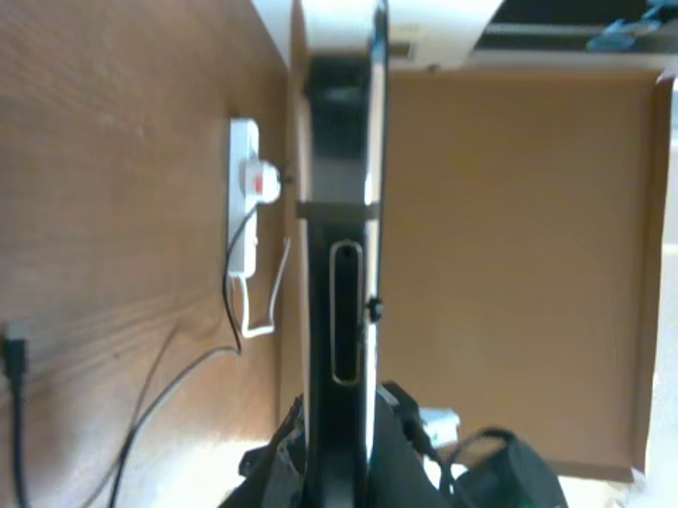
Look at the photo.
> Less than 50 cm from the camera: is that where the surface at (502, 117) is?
no
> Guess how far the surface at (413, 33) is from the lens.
77 cm
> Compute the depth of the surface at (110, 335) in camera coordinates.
34 cm
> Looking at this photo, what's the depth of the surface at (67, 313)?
29 cm
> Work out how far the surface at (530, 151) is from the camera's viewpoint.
94 cm
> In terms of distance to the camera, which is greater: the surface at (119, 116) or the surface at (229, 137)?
the surface at (229, 137)
